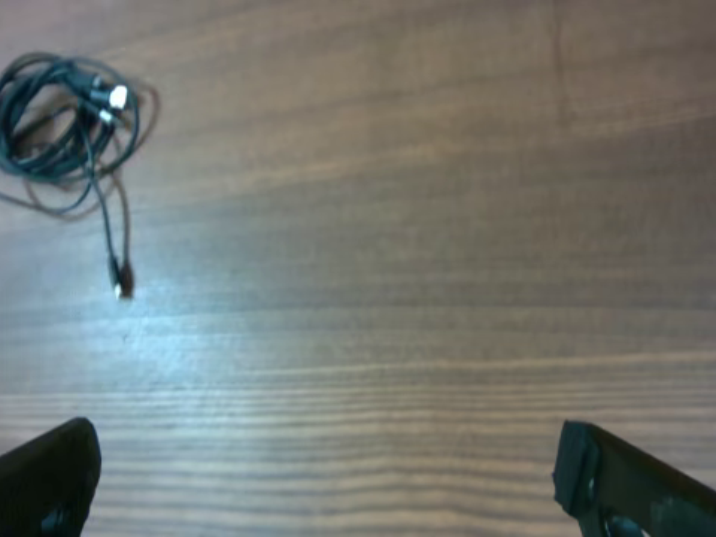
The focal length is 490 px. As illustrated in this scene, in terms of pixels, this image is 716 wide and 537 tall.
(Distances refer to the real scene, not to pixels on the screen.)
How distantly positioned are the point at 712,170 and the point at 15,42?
21.65 inches

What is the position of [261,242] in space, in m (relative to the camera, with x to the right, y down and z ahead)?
(-0.061, -0.017, 0.304)

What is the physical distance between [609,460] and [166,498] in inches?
10.30

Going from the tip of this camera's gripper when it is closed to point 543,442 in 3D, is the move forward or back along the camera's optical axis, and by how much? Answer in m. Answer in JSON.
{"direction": "forward", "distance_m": 0.141}

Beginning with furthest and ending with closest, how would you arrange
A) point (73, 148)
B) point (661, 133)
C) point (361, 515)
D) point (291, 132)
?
point (73, 148)
point (291, 132)
point (661, 133)
point (361, 515)

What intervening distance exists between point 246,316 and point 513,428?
16.1 cm

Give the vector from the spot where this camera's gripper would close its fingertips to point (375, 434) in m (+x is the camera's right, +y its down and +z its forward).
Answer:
(0.013, 0.053, 0.161)

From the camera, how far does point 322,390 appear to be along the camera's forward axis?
26.9 centimetres

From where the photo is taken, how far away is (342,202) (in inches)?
11.78

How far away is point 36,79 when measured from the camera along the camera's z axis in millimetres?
370

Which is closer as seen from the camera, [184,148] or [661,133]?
[661,133]

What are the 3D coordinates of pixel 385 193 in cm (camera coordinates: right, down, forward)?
(1.6, -4.6, 29.4)

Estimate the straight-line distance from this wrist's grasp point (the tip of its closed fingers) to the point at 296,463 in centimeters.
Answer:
18.2

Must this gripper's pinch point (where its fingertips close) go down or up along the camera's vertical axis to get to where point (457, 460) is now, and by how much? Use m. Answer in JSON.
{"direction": "down", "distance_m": 0.061}

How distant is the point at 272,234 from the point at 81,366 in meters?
0.15

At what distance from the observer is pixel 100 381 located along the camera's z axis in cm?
30.3

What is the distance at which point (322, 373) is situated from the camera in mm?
271

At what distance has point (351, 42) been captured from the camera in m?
0.33

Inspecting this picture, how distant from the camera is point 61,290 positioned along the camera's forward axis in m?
0.33

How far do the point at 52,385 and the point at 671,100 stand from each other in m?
0.41

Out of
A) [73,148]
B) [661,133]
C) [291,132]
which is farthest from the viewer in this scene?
[73,148]

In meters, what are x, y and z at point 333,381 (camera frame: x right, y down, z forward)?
(-0.014, 0.063, 0.269)

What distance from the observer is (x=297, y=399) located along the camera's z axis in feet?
0.89

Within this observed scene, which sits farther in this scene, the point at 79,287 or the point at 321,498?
the point at 79,287

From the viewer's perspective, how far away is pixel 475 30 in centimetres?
31.2

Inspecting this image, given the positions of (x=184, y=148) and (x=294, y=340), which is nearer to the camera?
(x=294, y=340)

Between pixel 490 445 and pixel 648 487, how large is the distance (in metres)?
0.18
